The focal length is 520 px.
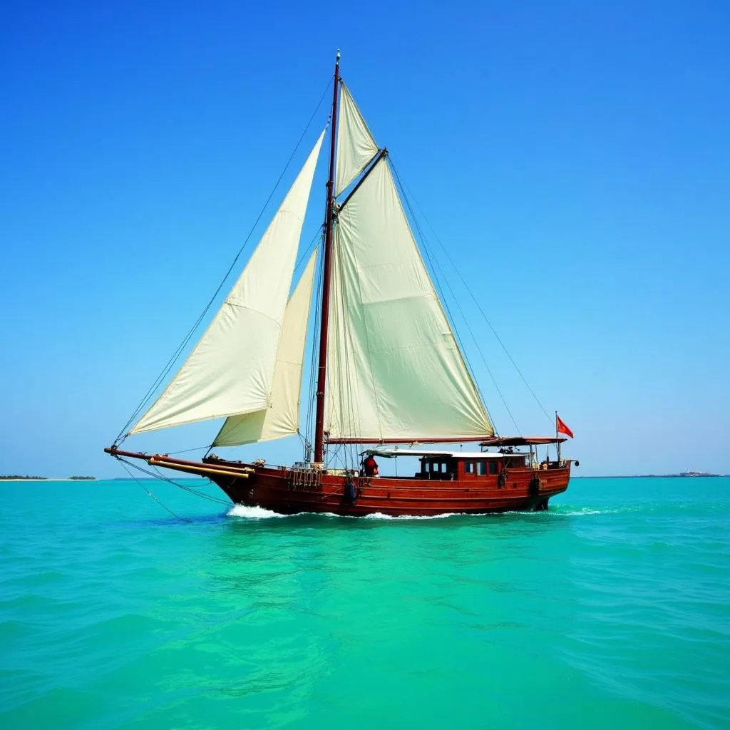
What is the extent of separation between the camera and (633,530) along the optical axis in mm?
23938

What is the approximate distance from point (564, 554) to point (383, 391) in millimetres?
14086

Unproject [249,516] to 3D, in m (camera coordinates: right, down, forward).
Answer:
(-5.52, 7.26, 24.98)

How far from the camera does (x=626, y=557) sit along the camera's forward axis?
1638cm

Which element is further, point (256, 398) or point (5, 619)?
point (256, 398)

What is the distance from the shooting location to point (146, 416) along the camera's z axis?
20.9m

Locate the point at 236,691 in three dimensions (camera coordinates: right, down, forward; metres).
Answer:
(-1.67, 4.24, 6.76)

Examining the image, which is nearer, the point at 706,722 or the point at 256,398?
the point at 706,722

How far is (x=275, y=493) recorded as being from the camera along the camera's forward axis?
24.5 meters

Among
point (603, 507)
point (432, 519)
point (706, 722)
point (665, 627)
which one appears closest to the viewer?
point (706, 722)

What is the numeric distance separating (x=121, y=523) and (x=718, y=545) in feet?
94.4

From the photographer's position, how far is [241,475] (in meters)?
24.4

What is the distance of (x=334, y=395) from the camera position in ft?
93.0

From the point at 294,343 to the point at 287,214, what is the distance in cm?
649

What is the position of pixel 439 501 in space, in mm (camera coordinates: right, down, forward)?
(3759, 6888, 26297)

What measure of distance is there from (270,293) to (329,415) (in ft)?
24.9

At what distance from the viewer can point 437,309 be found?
2808 cm

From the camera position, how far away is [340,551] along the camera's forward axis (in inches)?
661

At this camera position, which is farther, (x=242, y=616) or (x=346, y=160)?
(x=346, y=160)

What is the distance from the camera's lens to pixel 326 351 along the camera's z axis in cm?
2773

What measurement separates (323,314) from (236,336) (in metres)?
6.09

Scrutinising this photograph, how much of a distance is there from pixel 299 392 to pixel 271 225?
8397 millimetres

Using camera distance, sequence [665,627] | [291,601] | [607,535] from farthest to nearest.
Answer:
[607,535] > [291,601] > [665,627]
